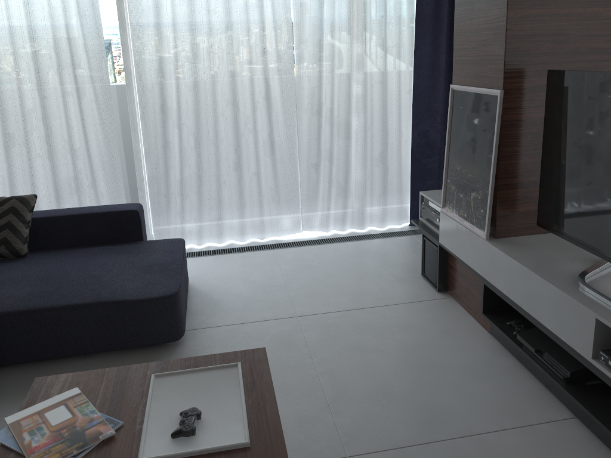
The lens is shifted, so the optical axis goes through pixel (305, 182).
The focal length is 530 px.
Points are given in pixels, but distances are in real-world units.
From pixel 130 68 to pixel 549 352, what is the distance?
10.2 ft

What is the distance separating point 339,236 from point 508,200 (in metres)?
1.80

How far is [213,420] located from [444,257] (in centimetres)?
185

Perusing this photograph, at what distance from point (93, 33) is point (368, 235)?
8.06 ft

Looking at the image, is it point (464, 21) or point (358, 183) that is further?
point (358, 183)

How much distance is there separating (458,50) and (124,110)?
2.38 m

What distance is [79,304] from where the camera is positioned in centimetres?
246

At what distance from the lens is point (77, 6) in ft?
11.5

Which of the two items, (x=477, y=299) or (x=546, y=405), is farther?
(x=477, y=299)

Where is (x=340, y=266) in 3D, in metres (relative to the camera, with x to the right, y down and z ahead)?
(0.23, 0.57, 3.52)

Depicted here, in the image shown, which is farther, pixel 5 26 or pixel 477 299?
pixel 5 26

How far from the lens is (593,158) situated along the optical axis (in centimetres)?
203

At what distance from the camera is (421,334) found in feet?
8.71

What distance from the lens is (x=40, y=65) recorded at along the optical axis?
3525 millimetres

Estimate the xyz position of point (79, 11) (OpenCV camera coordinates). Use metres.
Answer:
(-1.50, -1.13, 3.50)

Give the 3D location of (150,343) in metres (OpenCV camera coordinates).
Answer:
(-0.76, 0.79, 2.57)

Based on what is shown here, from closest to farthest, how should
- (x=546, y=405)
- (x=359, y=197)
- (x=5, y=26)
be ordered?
(x=546, y=405) → (x=5, y=26) → (x=359, y=197)

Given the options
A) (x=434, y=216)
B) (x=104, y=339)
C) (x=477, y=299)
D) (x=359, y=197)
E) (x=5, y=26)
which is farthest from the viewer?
(x=359, y=197)

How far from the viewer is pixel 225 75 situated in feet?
12.4

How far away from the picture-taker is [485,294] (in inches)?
101

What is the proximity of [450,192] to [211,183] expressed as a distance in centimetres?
182

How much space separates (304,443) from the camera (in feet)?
6.38

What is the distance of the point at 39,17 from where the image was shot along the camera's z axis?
11.5 ft
